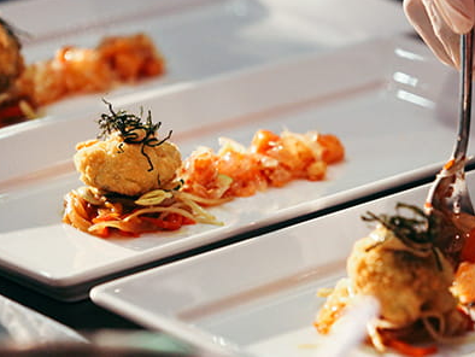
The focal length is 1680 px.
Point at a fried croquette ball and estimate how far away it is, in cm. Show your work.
Position in the image: (400, 279)
Endpoints: (351, 253), (456, 309)
Apparent size = sqrt((456 - 351)**2 + (309 - 253)**2) = 119 px
Actual size ~ 5.0 cm
Depth = focal length * actual size / apparent size = 1680 * 5.0 / 119 = 70.6 cm
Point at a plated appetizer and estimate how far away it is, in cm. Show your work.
Position in the image: (179, 185)
Endpoints: (65, 197), (342, 153)
Apparent size = sqrt((342 - 65)**2 + (197 - 153)**2) = 280 px
Actual size ~ 13.8 cm
Depth = focal length * actual size / apparent size = 1680 * 13.8 / 280 = 82.8 cm
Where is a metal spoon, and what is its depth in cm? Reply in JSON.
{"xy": [456, 165], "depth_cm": 77.7}
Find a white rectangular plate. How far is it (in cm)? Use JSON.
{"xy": [241, 104], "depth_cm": 96.2}
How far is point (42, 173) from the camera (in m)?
0.874
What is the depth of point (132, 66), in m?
1.052
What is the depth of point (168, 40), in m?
1.130
